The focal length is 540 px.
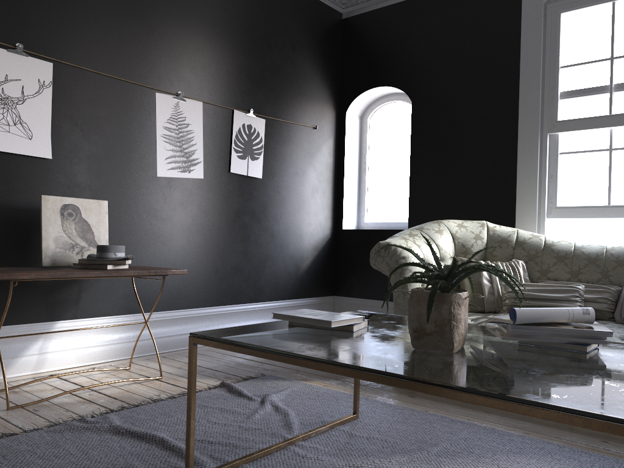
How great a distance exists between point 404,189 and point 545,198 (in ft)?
5.51

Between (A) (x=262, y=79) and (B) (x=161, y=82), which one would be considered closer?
(B) (x=161, y=82)

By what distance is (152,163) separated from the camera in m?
4.24

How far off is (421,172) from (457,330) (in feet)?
12.8

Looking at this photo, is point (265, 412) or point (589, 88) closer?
point (265, 412)

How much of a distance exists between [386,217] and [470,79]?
5.63ft

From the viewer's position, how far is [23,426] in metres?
2.47

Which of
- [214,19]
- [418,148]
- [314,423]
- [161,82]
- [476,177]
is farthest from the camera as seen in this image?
[418,148]

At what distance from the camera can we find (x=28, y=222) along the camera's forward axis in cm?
353

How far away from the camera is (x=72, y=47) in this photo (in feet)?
12.2

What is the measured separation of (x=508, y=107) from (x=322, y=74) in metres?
2.02

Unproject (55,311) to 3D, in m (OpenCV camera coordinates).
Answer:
(-1.75, 0.45, 3.68)

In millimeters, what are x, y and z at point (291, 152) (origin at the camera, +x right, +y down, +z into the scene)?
(-208, -945, 5506)

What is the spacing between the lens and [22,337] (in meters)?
3.50

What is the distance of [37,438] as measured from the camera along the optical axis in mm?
2391

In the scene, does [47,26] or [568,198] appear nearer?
[47,26]

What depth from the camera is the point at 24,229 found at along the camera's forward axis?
11.5ft

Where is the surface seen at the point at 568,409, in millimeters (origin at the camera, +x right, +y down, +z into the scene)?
(549, 351, 1155)

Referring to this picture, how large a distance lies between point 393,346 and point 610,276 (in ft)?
8.63

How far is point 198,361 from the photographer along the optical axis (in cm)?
404

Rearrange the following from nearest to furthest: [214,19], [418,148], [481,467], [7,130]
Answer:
[481,467] < [7,130] < [214,19] < [418,148]

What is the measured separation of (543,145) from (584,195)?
54 centimetres

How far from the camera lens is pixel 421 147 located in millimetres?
5458
